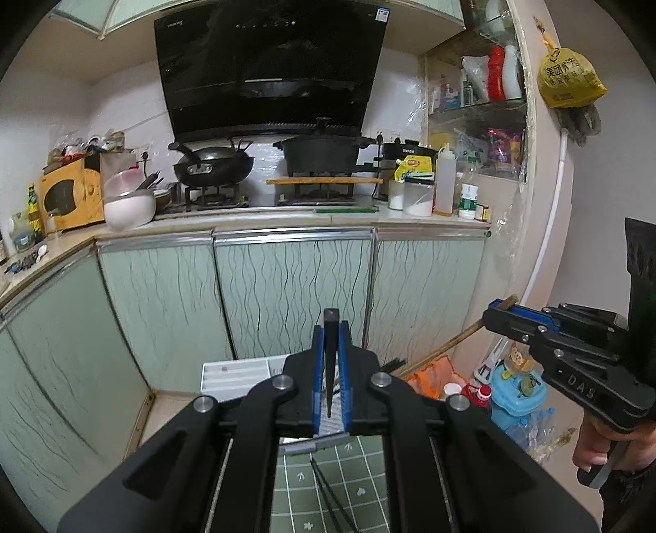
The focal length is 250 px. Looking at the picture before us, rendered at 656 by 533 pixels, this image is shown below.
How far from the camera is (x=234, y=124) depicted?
37.15 inches

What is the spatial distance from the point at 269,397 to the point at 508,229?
33.15 inches

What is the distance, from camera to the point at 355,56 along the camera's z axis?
711 millimetres

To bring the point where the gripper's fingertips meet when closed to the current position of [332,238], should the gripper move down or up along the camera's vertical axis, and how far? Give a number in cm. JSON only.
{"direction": "up", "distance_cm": 12.7}

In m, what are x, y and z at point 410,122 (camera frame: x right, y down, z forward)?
(0.433, -0.782, 1.101)

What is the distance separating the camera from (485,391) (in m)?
0.626

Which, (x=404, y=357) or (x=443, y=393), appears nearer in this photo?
(x=443, y=393)

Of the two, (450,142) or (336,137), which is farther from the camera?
(450,142)

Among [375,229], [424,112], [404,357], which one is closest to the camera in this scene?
[375,229]

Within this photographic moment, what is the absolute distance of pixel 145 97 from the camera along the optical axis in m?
0.818

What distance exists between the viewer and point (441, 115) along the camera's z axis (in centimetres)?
97.1

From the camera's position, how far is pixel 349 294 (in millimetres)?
768

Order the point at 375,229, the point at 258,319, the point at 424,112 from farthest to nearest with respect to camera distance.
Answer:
1. the point at 424,112
2. the point at 258,319
3. the point at 375,229

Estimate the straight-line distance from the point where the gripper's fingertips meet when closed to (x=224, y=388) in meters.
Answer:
0.260

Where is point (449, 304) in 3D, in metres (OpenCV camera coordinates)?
(0.442, 0.118, 0.840)

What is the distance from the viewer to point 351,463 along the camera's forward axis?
359mm

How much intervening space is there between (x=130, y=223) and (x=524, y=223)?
117.9 cm

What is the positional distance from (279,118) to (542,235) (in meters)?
1.141

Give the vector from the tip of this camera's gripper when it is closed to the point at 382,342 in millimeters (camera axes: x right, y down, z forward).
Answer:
(194, 212, 721)

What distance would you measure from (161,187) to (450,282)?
1191 mm

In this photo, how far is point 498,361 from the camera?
0.738m

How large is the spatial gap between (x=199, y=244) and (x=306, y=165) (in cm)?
45.4

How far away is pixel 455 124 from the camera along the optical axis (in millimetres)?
898

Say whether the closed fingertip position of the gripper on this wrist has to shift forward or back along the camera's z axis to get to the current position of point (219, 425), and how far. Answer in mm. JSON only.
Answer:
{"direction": "back", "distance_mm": 69}

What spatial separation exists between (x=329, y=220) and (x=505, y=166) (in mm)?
687

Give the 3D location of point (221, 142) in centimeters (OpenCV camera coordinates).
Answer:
(-50.2, -61.3, 100.5)

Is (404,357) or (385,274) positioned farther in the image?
(404,357)
